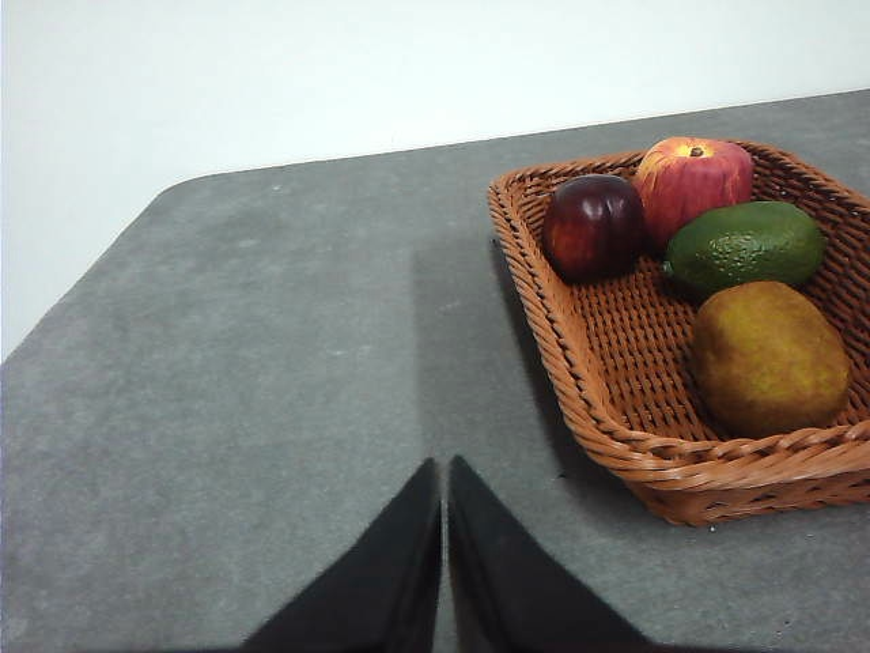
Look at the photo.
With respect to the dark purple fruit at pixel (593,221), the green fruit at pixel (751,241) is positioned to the right in the frame.
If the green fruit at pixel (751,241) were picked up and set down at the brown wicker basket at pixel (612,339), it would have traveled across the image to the left.
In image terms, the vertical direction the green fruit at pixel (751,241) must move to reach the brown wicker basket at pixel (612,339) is down.
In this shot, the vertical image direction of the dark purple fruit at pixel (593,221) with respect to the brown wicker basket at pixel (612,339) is up.
